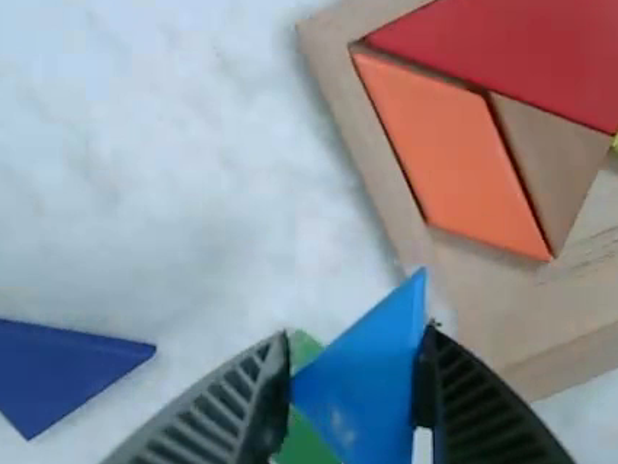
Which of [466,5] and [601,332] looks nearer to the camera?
[466,5]

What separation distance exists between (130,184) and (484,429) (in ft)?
0.397

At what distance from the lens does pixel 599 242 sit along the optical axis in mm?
179

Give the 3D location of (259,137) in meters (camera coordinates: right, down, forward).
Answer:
(-0.013, -0.025, 0.177)

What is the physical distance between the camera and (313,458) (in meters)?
0.191

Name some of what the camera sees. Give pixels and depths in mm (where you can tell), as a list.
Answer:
- light blue triangle [364,406]
- dark blue triangle [23,360]: 189 mm

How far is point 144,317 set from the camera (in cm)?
19.3

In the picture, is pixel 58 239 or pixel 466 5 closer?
pixel 466 5

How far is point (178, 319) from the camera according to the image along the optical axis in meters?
0.192

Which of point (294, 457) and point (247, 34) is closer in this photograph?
point (247, 34)

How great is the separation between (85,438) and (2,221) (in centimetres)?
7.0

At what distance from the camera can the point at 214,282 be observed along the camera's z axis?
0.189m

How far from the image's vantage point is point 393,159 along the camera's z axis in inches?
6.75

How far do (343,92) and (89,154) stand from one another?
70 mm

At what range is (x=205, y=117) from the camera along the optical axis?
0.176 meters

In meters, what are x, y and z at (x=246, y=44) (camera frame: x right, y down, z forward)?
(-0.016, -0.048, 0.171)

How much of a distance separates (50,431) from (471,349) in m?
0.130

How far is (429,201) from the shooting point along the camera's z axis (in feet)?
0.569
